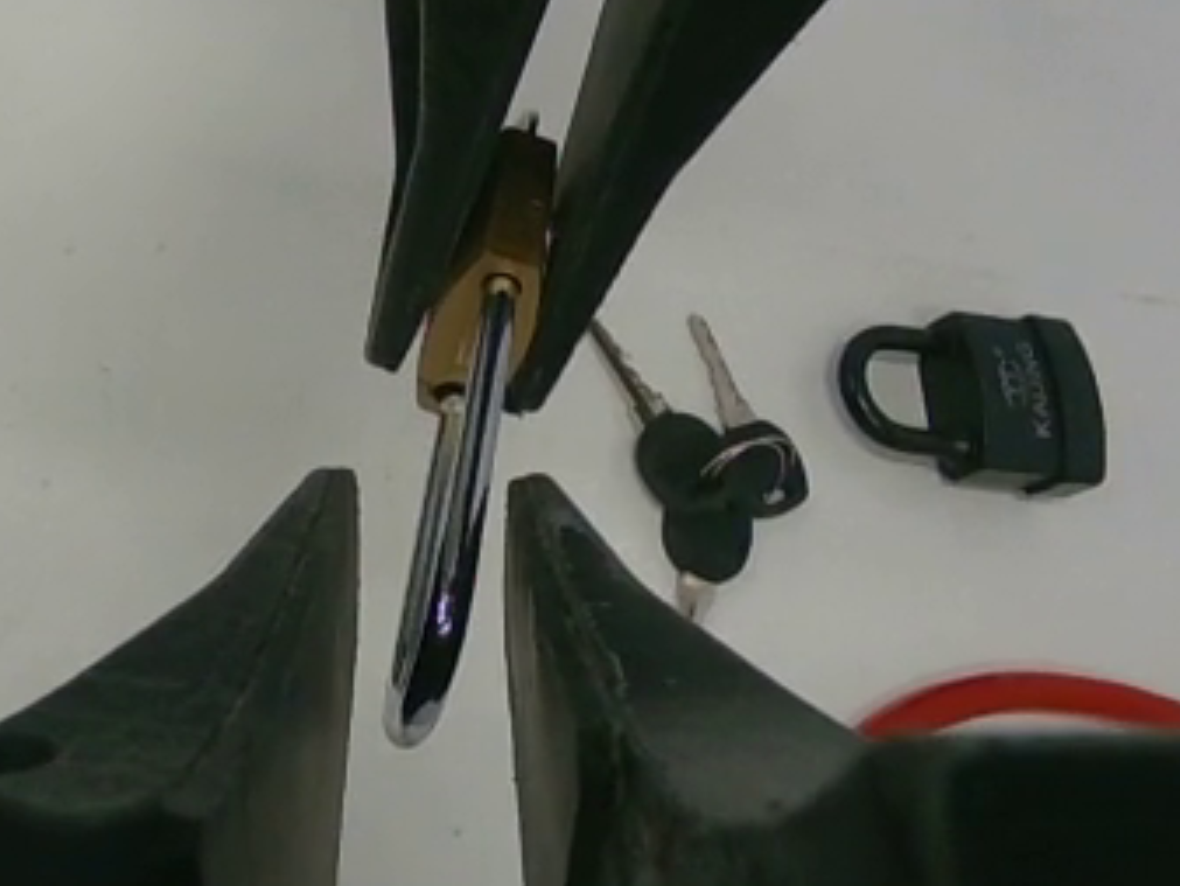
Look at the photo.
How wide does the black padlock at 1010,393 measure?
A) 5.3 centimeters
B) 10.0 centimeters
A) 5.3 centimeters
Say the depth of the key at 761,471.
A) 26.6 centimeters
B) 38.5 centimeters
B) 38.5 centimeters
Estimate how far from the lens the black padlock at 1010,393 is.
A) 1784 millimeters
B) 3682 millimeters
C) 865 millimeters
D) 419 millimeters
D) 419 millimeters
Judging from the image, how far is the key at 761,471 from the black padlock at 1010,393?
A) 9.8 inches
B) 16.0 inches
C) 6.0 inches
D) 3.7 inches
D) 3.7 inches
